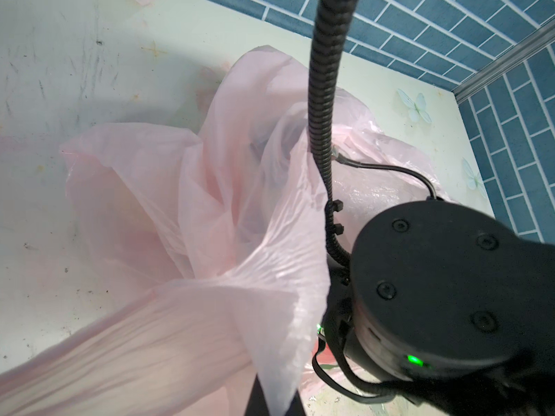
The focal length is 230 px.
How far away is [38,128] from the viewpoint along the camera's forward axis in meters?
0.237

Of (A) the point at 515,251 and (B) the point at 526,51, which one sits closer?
(A) the point at 515,251

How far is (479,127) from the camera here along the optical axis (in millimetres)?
710

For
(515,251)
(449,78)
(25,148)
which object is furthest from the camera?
(449,78)

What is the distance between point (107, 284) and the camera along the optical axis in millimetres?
222

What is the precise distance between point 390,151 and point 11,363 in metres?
0.370

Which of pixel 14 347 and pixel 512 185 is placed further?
pixel 512 185

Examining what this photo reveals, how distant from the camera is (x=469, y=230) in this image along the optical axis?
8.5cm

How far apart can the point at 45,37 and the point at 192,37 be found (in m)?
0.168

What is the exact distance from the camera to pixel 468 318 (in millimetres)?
69

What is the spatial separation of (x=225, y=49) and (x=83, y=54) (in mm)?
184

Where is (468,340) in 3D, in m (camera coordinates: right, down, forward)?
(0.055, 0.036, 0.066)

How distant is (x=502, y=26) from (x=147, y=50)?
778mm

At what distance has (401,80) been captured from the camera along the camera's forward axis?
60.5cm

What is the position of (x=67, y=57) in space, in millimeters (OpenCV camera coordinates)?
(-237, -158, 271)

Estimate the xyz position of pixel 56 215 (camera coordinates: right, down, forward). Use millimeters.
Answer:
(-215, 7, 221)

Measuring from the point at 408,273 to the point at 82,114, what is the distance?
33.7cm

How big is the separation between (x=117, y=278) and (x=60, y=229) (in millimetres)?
67

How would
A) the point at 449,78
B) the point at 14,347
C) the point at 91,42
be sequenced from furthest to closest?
the point at 449,78 > the point at 91,42 > the point at 14,347

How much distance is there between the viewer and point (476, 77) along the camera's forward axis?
72.6 cm

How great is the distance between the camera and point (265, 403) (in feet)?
0.202

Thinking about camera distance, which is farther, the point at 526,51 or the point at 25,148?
the point at 526,51

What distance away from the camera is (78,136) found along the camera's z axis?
248mm
